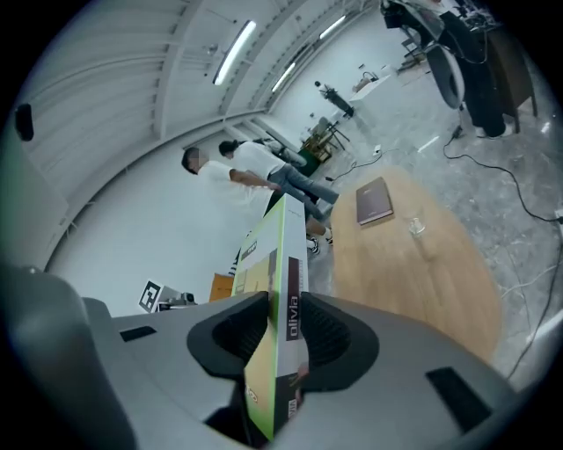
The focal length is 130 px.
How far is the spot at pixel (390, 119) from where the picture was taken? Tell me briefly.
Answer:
It's roughly 1.54 m from the lens.
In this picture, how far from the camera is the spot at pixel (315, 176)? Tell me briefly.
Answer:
Its depth is about 3.05 m.
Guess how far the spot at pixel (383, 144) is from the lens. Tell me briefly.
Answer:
About 1.46 m from the camera.
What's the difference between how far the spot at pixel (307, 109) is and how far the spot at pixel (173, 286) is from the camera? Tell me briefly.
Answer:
Around 2.92 m, I think.
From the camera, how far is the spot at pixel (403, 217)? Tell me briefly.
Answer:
0.40 m.
